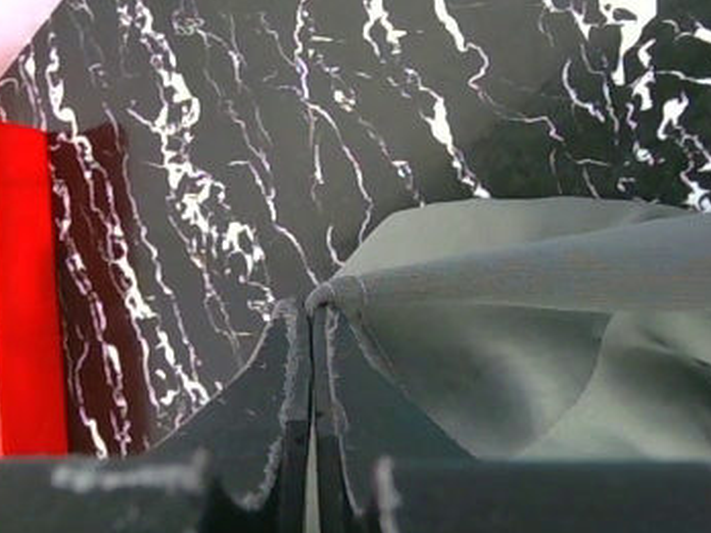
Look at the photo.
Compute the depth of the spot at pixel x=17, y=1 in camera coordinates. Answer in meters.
0.727

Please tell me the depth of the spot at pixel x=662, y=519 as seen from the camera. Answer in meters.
0.034

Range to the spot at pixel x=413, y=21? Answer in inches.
19.8

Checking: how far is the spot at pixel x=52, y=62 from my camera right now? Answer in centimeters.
75.2

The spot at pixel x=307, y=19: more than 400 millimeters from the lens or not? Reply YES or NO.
YES

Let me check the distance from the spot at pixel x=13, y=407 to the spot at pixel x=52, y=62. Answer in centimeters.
32.7

